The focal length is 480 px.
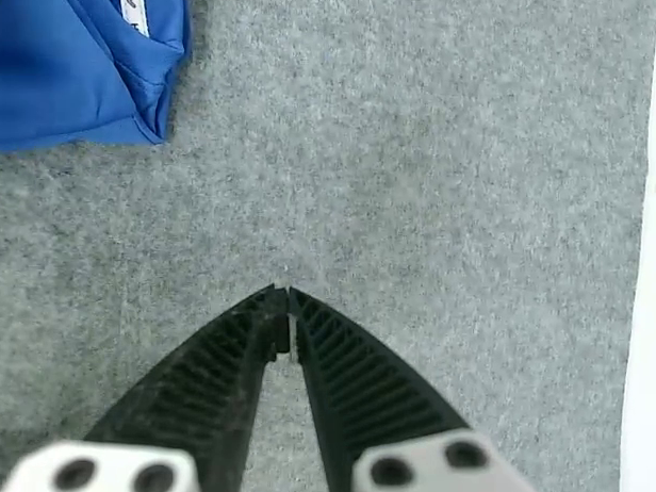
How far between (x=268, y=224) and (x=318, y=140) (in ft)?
0.192

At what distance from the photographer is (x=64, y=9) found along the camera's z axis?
0.194 meters

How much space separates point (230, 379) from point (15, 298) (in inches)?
6.98

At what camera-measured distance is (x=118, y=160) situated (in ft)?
0.783

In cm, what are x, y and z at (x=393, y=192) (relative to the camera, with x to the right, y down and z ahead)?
(4.2, -3.4, 30.7)

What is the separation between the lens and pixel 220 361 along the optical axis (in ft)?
0.342

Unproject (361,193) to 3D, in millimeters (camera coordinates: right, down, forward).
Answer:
(21, -32, 297)

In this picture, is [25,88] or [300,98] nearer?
[25,88]

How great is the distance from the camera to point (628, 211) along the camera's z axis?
39.4cm

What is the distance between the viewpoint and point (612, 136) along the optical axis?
1.266 feet

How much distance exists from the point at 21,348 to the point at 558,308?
347 mm

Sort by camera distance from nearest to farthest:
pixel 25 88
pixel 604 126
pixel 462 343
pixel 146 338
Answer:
pixel 25 88 → pixel 146 338 → pixel 462 343 → pixel 604 126

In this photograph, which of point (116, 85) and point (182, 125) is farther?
point (182, 125)

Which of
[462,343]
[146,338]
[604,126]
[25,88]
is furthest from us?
[604,126]

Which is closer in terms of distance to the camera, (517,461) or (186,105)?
(186,105)

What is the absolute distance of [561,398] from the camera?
1.228 feet

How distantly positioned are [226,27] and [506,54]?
0.199 meters

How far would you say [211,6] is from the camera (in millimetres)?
255

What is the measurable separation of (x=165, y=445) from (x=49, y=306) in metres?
0.183

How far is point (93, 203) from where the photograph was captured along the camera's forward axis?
0.771 ft

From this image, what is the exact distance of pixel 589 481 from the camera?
1.288ft

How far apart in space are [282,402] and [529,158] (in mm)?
241

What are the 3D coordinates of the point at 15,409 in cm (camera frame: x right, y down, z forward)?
(-14.6, 7.7, 22.6)
